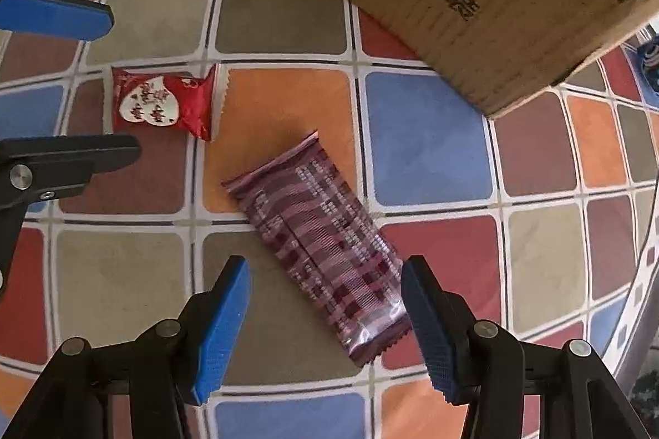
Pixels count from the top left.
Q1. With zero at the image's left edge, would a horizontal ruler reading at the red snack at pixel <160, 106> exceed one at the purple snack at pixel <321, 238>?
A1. No

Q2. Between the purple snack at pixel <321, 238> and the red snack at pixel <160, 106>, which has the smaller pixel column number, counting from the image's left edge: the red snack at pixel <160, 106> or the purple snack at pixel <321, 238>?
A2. The red snack

